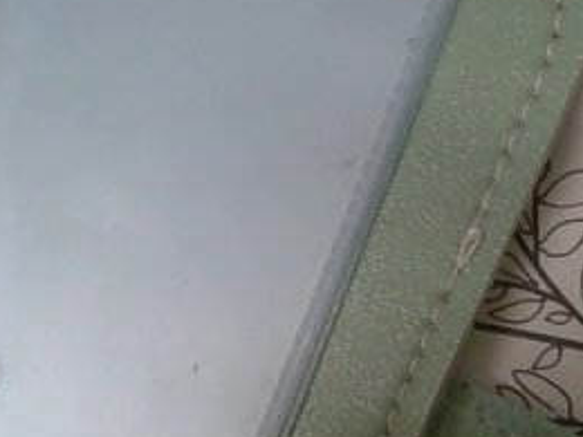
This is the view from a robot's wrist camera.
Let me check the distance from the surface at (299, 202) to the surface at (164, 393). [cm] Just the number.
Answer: 2.6
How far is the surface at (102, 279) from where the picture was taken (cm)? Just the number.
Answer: 9.8
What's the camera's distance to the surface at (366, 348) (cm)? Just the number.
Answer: 8.8
